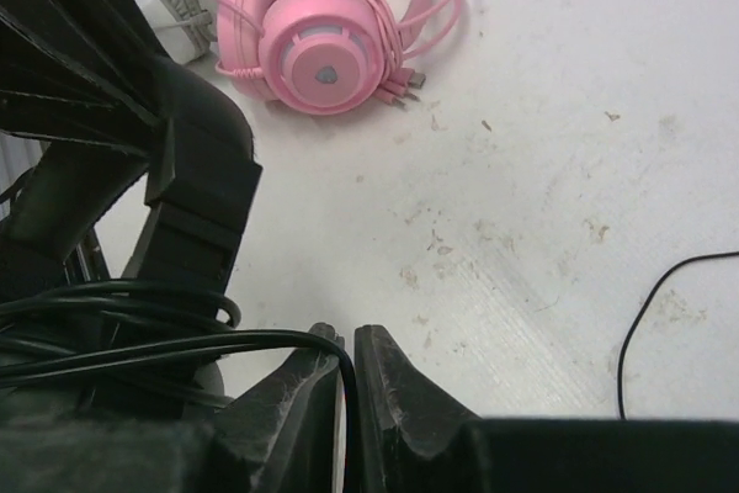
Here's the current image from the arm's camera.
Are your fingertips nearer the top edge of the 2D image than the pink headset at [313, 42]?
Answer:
no
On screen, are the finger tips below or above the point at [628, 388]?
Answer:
above
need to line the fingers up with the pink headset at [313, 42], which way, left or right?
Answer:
left
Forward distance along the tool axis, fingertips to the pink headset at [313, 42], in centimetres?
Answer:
30.4 cm
